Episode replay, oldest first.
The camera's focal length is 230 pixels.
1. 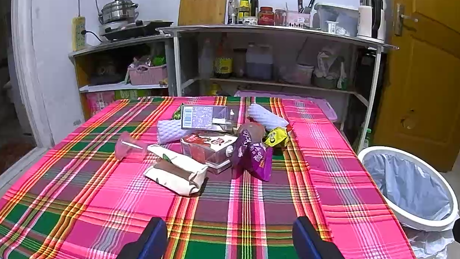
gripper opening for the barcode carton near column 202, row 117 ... 35 mm
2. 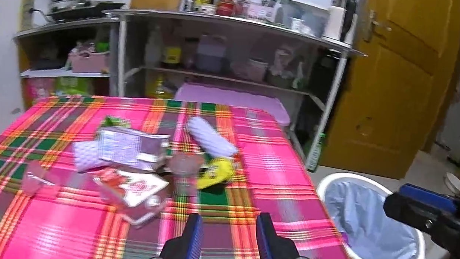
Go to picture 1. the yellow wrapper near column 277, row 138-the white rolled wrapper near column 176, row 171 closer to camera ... the white rolled wrapper
